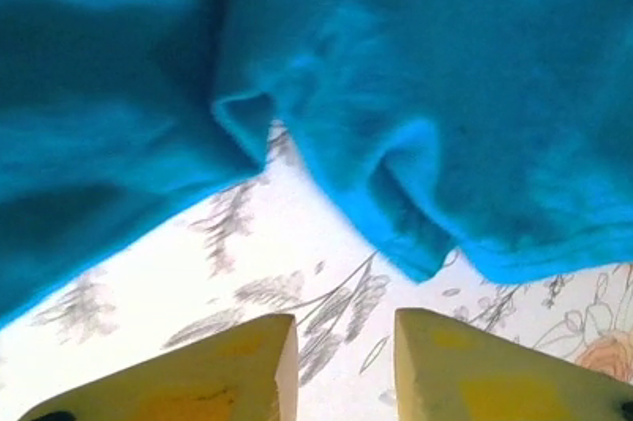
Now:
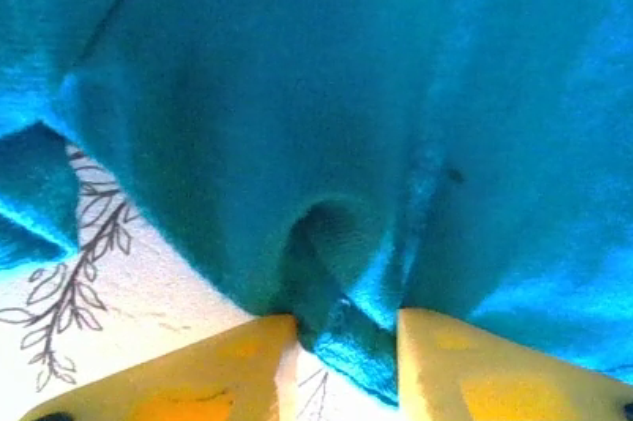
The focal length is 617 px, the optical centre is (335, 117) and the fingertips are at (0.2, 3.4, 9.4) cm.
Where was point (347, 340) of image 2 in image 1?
[407, 235]
